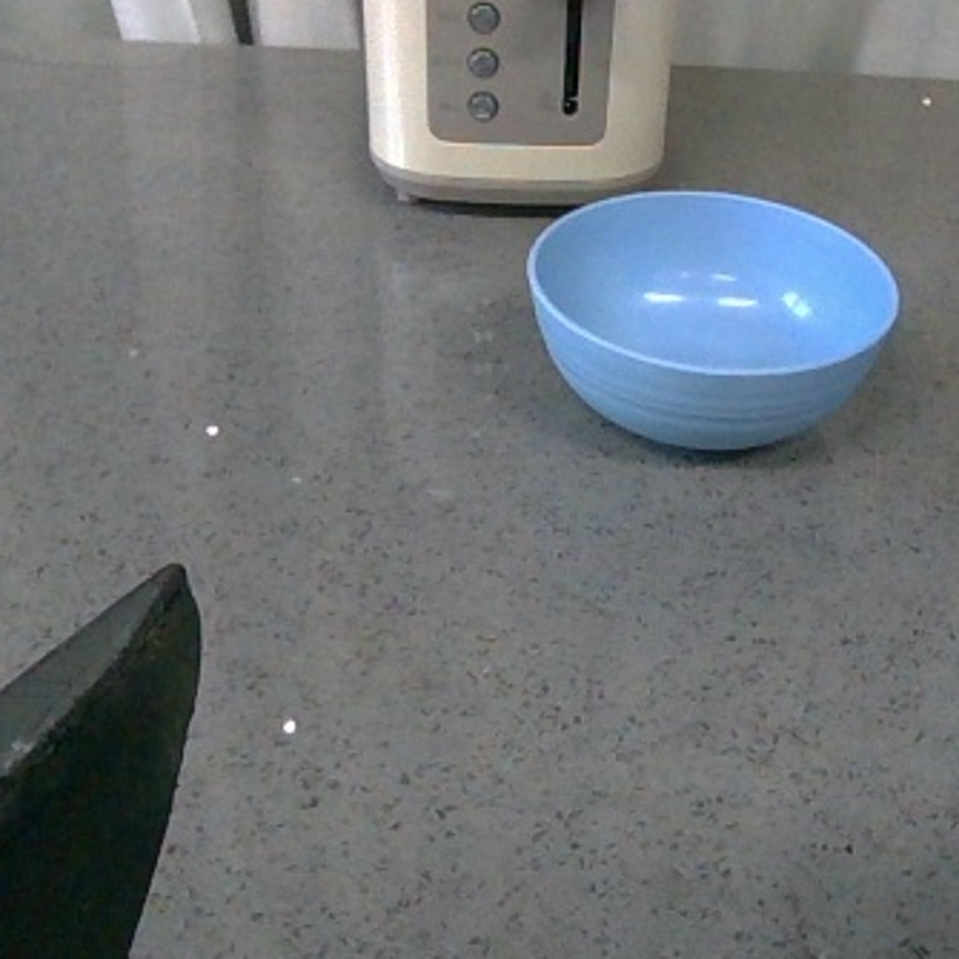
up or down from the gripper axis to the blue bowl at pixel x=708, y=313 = Down
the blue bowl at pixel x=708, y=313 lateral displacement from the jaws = Right by 5.6 cm
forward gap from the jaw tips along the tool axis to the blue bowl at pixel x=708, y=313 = 35.7 cm
